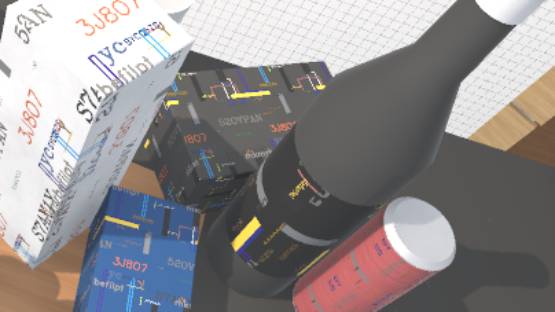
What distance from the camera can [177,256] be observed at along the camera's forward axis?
1.521ft

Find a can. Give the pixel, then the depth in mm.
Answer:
[375, 265], 478 mm

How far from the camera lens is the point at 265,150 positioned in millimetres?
550

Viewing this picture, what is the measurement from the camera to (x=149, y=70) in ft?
1.17

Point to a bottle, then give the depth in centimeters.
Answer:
(366, 136), 40.4 centimeters

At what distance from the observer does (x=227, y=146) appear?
0.54 m

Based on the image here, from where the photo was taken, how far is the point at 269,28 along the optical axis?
2.812 feet

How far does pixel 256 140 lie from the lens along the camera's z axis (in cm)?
55.1

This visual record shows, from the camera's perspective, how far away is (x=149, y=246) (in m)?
0.46

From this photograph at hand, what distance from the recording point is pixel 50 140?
1.233 feet
